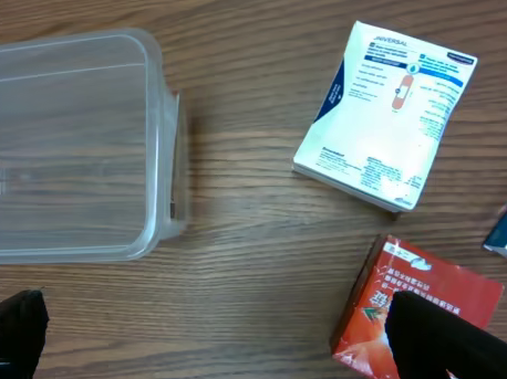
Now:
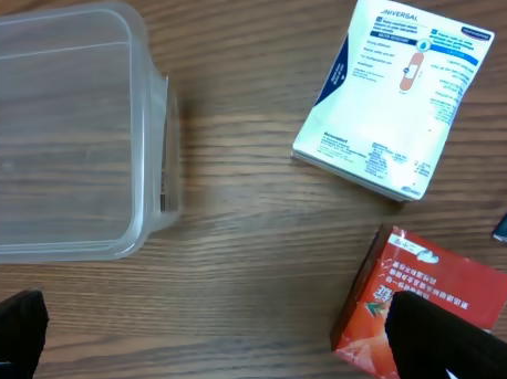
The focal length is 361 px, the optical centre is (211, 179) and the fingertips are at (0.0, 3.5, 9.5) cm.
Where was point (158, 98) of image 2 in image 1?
[169, 115]
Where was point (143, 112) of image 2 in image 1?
[157, 127]
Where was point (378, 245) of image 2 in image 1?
[374, 254]
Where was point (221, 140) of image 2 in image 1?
[227, 155]
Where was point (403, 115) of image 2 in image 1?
[395, 131]
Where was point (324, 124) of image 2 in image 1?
[323, 139]
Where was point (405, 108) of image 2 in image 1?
[397, 125]
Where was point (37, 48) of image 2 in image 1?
[58, 68]
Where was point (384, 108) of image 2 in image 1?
[378, 125]
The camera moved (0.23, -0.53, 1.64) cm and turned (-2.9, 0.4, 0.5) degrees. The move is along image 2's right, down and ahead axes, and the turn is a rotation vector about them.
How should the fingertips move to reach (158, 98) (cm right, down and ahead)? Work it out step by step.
In image 1: (169, 115)
Lens distortion: small
With the camera's turn undone = (169, 115) rotated by (2.9, -0.4, -0.5) degrees = (165, 96)
Disparity in x = 165 − 158 = 7 px, too small to triangulate
Depth by eye ≈ 20.4 cm
Right of the camera = (x − centre x) × depth ÷ focal length = (158 − 211) × 20.4 ÷ 361 = -3.0 cm
Down from the camera = (y − centre y) × depth ÷ focal length = (98 − 179) × 20.4 ÷ 361 = -4.6 cm
From the fingertips = (right, down, depth) − fingertips = (-3.0, -4.6, 20.4) − (0.0, 3.5, 9.5) = (-3.0, -8.1, 10.9) cm
Between the fingers? no
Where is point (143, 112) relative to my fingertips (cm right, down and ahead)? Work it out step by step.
In image 1: (157, 127)
Lens distortion: small
With the camera's turn undone = (157, 127) rotated by (2.9, -0.4, -0.5) degrees = (153, 109)
Disparity in x = 153 − 143 = 10 px
Pixels from centre = 153 − 211 = -58 px
Depth = (focal length × move right − pixels from centre × move ahead) ÷ disparity = (361 × 0.23 − (-58) × 1.64) ÷ 10 = (83.03 − (-95.12)) ÷ 10 = 178.15 ÷ 10 = 17.8 cm
Right of the camera = (x − centre x) × depth ÷ focal length = (143 − 211) × 17.8 ÷ 361 = -3.4 cm
Down from the camera = (y − centre y) × depth ÷ focal length = (112 − 179) × 17.8 ÷ 361 = -3.3 cm
From the fingertips = (right, down, depth) − fingertips = (-3.4, -3.3, 17.8) − (0.0, 3.5, 9.5) = (-3.4, -6.8, 8.3) cm
Between the fingers? no
